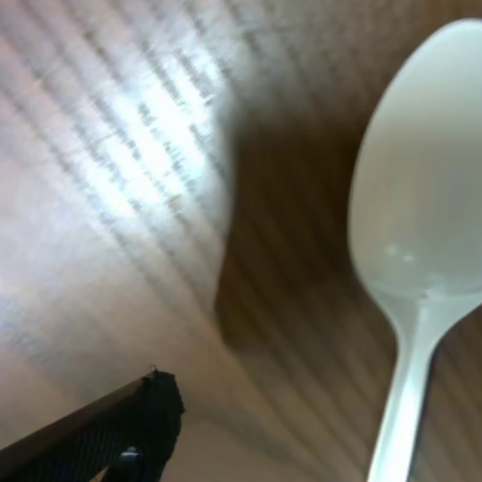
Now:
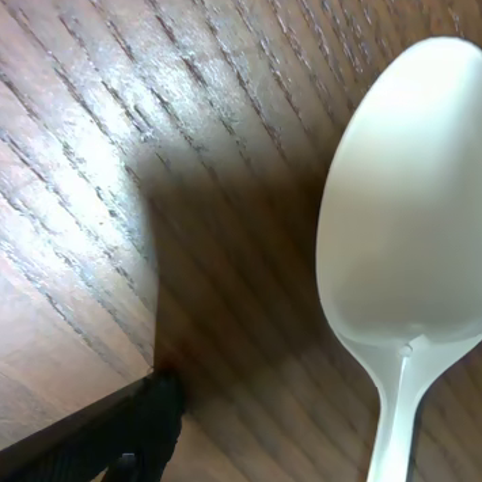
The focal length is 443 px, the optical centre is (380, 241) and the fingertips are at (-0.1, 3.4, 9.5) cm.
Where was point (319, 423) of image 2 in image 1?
[342, 364]
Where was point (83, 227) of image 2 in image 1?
[151, 177]
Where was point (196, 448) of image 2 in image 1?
[234, 380]
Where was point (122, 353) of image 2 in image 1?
[176, 292]
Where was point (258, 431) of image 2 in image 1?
[288, 367]
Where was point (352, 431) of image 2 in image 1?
[371, 376]
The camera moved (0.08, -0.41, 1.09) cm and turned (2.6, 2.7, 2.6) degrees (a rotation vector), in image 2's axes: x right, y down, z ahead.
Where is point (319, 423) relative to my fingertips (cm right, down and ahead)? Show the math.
Same point in image 1: (342, 364)
Lens distortion: small
Without the rotation = (342, 364) rotated by (-2.6, -2.7, -2.6) degrees = (326, 389)
Shift in y = 389 - 423 = -34 px
Pixels from centre = 389 - 241 = 148 px
Depth = (focal length * move down - pixels from centre * move ahead) / shift = (443 * (-0.41) - 148 * 1.09) / (-34) = (-181.63 - 161.32) / (-34) = -342.95 / (-34) = 10.1 cm
Right of the camera = (x - centre x) * depth / focal length = (319 - 380) * 10.1 / 443 = -1.4 cm
Down from the camera = (y - centre y) * depth / focal length = (423 - 241) * 10.1 / 443 = 4.1 cm
Offset = (right, down, depth) - fingertips = (-1.4, 4.1, 10.1) - (-0.1, 3.4, 9.5) = (-1.3, 0.7, 0.6) cm
Between the fingers? yes
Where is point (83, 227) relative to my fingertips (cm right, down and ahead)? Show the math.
Same point in image 1: (151, 177)
Lens distortion: small
Without the rotation = (151, 177) rotated by (-2.6, -2.7, -2.6) degrees = (123, 207)
Shift in x = 123 - 83 = 40 px
Pixels from centre = 123 - 380 = -257 px
Depth = (focal length * move right - pixels from centre * move ahead) / shift = (443 * 0.08 - (-257) * 1.09) / 40 = (35.44 - (-280.13)) / 40 = 315.57 / 40 = 7.9 cm
Right of the camera = (x - centre x) * depth / focal length = (83 - 380) * 7.9 / 443 = -5.3 cm
Down from the camera = (y - centre y) * depth / focal length = (227 - 241) * 7.9 / 443 = -0.2 cm
Offset = (right, down, depth) - fingertips = (-5.3, -0.2, 7.9) - (-0.1, 3.4, 9.5) = (-5.2, -3.6, -1.6) cm
Between the fingers? no
